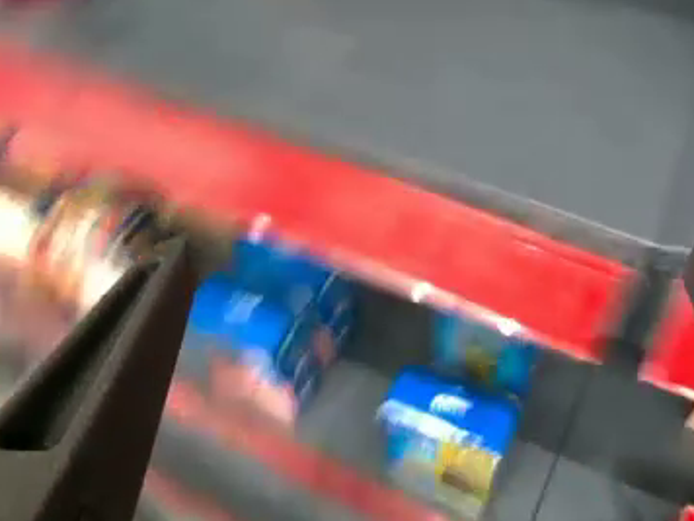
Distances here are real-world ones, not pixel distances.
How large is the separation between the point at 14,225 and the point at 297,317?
0.30 metres

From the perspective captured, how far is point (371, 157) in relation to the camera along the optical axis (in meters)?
0.25

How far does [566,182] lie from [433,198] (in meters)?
0.05

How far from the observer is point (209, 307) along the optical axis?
0.53 meters

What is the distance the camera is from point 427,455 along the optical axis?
48.2 centimetres

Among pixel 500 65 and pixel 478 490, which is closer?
pixel 500 65

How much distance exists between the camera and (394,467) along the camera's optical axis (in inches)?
20.71

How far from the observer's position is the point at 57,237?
22.81 inches

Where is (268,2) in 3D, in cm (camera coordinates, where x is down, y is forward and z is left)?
(-12.5, 31.6, 3.8)

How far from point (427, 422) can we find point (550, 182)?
26.5 cm

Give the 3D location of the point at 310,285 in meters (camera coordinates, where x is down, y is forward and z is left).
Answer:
(0.021, 0.528, 0.029)

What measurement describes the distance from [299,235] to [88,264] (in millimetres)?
378

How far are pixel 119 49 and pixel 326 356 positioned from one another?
13.33 inches

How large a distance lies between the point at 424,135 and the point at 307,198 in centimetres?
5.3

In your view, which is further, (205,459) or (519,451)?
(205,459)

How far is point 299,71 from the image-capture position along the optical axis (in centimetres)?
28.3

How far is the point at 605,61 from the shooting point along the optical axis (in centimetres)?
26.4

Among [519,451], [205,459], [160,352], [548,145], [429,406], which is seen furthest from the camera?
[205,459]

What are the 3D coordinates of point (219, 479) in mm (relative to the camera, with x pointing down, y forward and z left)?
(247, 725, 143)

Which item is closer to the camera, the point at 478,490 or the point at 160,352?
the point at 160,352

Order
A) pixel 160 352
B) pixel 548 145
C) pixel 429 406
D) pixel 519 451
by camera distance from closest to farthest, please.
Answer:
pixel 160 352 → pixel 548 145 → pixel 429 406 → pixel 519 451

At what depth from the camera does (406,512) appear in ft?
1.73

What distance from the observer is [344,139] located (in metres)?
0.26
